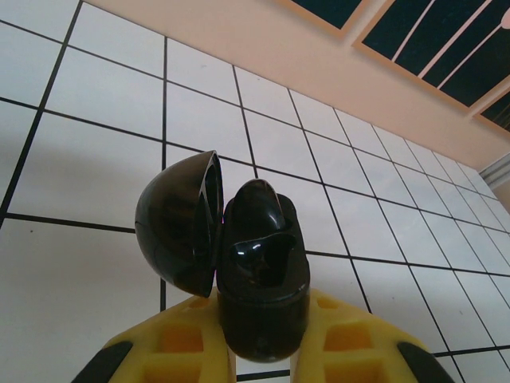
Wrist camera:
Q: How long does the lid at (179, 207) measure from end to end in centimeters?
A: 3.0cm
Q: I need the width of the lid at (179, 207). (in centimeters)
A: 2.0cm
